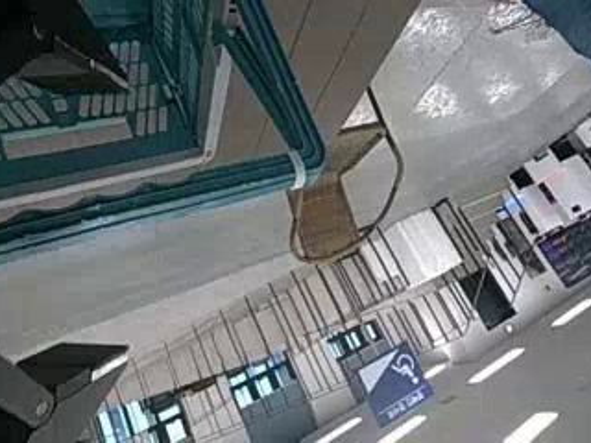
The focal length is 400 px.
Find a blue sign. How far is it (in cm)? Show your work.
Pixel: (398, 388)
Edge pixels: (377, 359), (409, 410)
Span in the image = √((409 - 377)² + (410 - 359)²) = 60 px
Physical span ≈ 51.6 cm
Distance = focal length × physical span / span in the image = 400 × 51.6 / 60 = 344.0 cm
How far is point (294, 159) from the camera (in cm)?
17.5
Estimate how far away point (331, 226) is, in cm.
185.1
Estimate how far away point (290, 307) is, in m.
5.056
